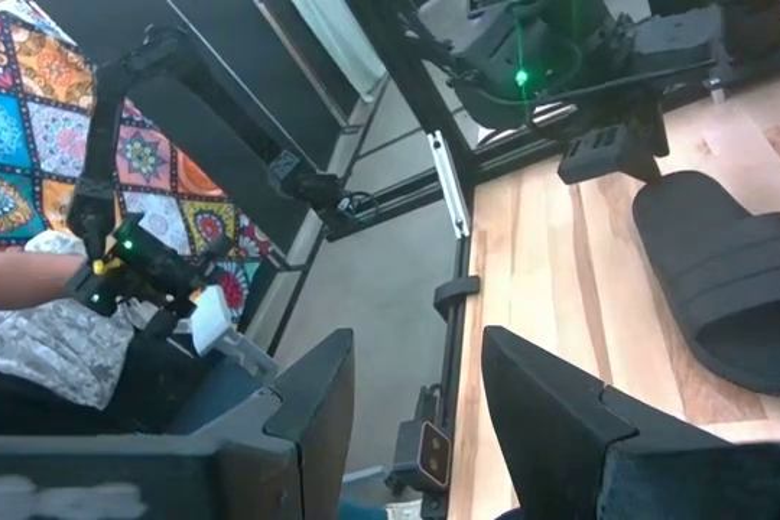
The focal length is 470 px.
- lateral correction for the black slide seen at <747, 283>: Right by 24.7 centimeters
- the black slide seen at <747, 283> ahead of fingertips along the gripper's pointing direction: 20.2 centimeters
